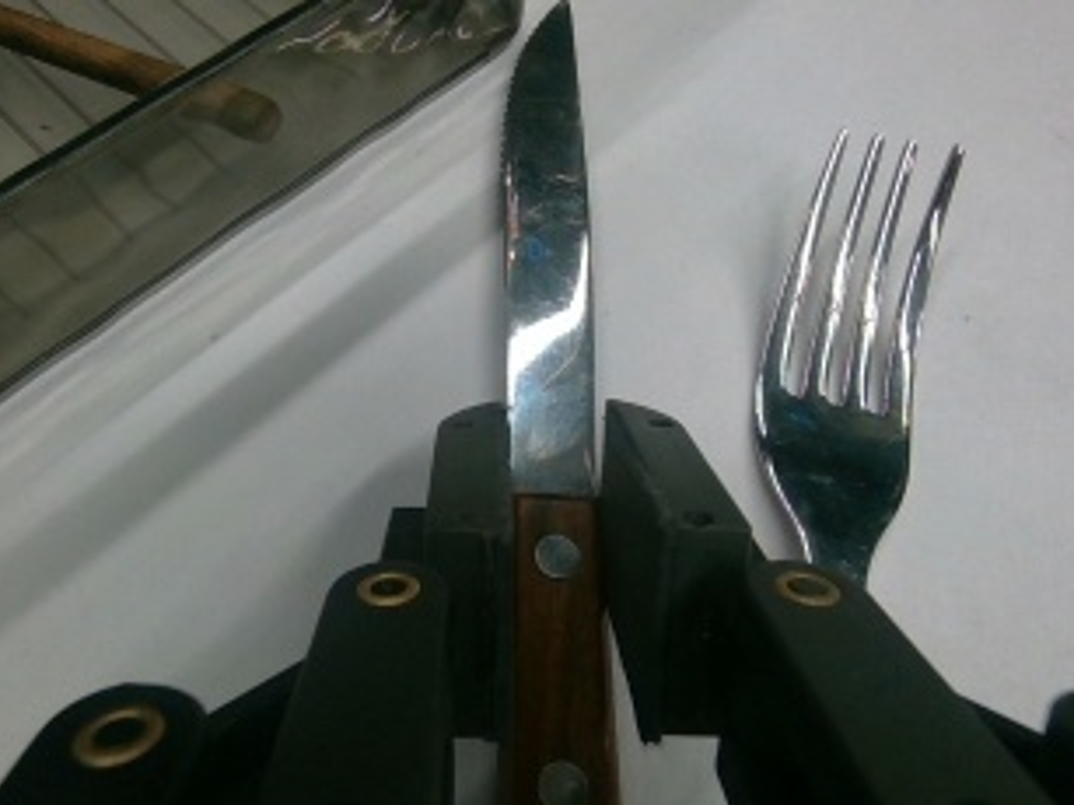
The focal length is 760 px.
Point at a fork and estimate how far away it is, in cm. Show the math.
Pixel: (834, 393)
Opposite edges: (768, 341), (912, 366)
Size in the image = √((912 - 768)² + (366 - 341)²) = 146 px
Actual size ≈ 2.4 cm
Distance = focal length × actual size / size in the image = 760 × 2.4 / 146 = 12.5 cm
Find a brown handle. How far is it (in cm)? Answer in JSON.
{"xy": [68, 47], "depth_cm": 13.0}
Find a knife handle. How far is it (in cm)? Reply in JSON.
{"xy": [561, 785], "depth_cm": 8.0}
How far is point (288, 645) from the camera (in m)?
0.10
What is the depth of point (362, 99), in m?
0.13
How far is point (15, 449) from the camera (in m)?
0.12
